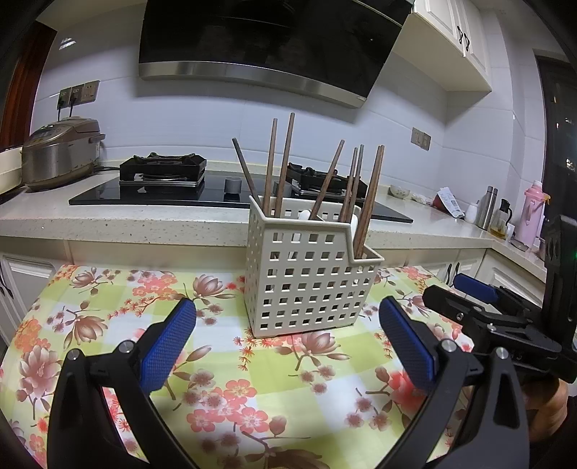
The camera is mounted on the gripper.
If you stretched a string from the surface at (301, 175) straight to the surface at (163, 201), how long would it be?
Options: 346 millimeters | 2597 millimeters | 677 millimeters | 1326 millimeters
346 millimeters
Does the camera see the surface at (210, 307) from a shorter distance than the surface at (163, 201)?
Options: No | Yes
Yes
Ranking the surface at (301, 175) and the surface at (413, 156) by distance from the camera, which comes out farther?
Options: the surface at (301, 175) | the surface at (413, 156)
the surface at (413, 156)
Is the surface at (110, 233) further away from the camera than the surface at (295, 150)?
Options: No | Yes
No
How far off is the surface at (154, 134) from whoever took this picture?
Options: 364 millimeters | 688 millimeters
688 millimeters
